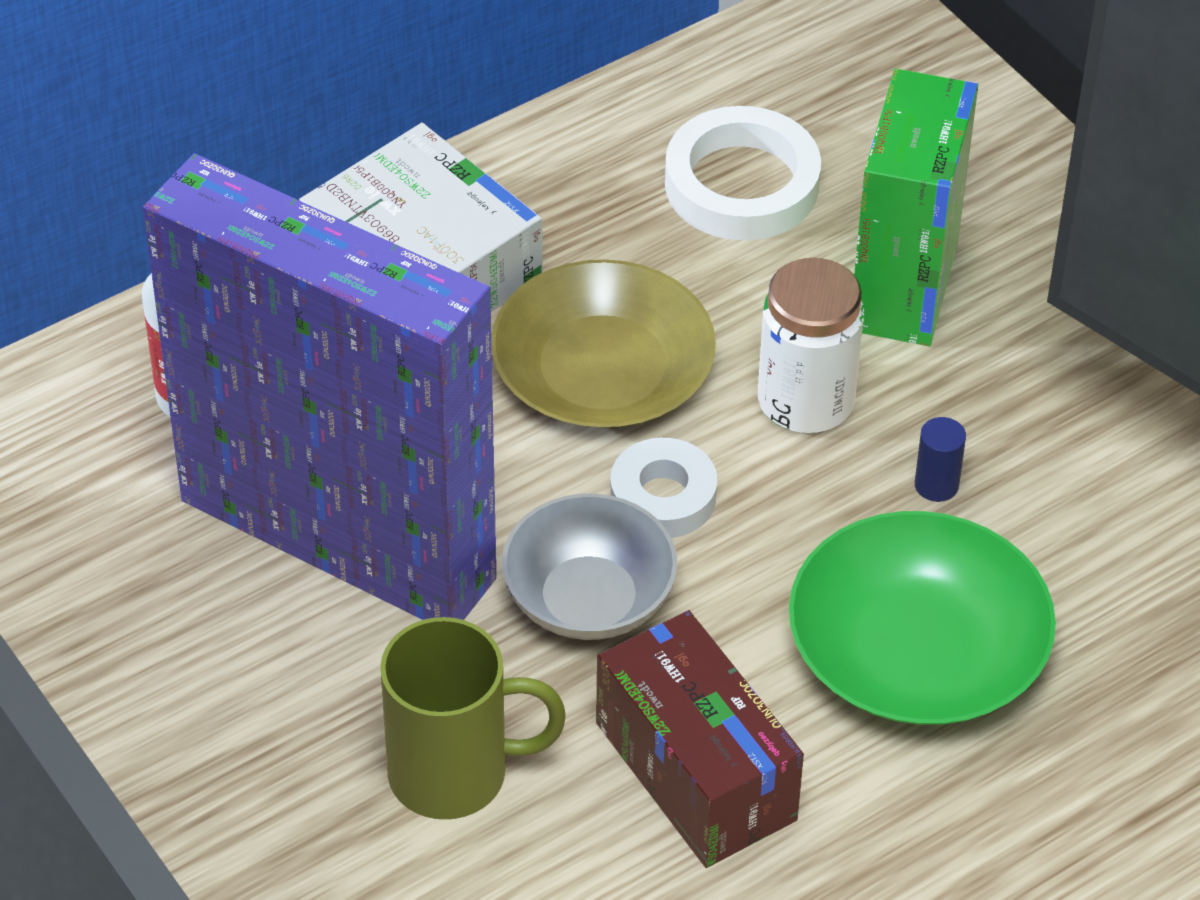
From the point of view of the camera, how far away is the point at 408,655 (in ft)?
6.730

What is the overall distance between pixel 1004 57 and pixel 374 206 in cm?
56.7

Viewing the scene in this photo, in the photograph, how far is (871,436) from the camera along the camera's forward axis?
2275 mm

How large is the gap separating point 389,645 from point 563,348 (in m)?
0.359

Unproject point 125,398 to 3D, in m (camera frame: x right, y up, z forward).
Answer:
(-0.317, 0.034, 2.290)

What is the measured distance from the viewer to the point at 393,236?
7.560 ft

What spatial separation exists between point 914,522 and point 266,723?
431 millimetres

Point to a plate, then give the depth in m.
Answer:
[603, 343], 2.321 m

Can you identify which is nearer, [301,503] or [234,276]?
[234,276]

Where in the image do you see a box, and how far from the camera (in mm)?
(698, 738), 2028 mm

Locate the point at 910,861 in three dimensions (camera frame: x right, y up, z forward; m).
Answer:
(0.187, -0.247, 2.060)

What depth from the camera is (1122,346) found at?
2.166 meters

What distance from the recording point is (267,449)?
6.996 feet

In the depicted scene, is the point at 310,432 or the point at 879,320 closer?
the point at 310,432

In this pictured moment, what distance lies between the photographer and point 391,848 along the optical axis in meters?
2.062

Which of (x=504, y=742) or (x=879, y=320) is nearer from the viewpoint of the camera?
(x=504, y=742)

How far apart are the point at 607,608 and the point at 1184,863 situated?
0.394 metres

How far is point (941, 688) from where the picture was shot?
2.138 metres

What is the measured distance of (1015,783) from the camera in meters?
2.097
